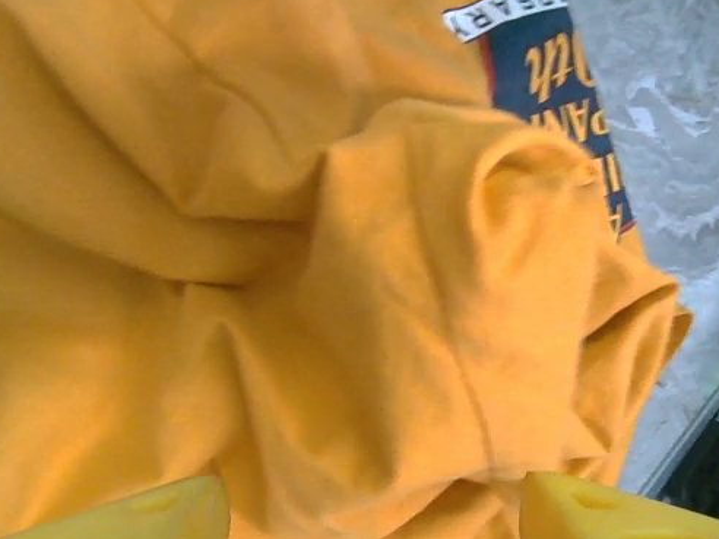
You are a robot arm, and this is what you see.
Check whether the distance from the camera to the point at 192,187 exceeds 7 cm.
yes
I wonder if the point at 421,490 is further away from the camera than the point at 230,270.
no
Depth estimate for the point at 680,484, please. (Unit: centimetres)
roughly 35.7 cm
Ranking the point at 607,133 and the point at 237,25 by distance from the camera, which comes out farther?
the point at 607,133
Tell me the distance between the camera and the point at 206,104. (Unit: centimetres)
roughly 17.8 cm
